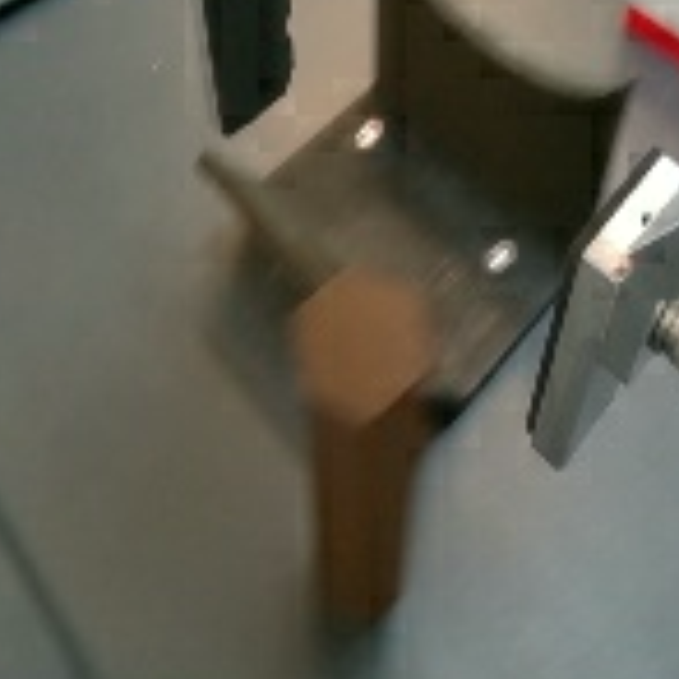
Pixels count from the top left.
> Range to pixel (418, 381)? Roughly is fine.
16 cm
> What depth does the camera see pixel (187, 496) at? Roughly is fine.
26 cm
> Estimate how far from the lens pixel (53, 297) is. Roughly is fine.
30 cm
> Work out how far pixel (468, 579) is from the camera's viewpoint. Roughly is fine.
24 cm
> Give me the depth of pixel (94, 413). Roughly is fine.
28 cm
